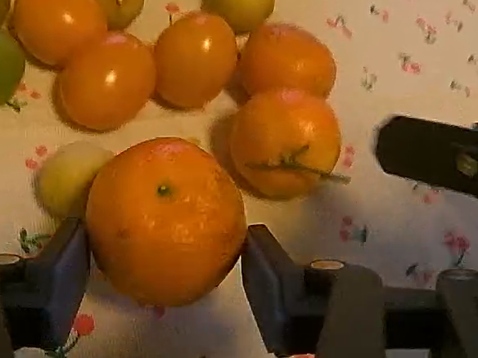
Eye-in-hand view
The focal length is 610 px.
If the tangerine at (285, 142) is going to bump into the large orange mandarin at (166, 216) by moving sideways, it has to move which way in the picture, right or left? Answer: left
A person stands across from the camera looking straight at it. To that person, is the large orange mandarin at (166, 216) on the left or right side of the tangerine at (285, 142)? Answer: right
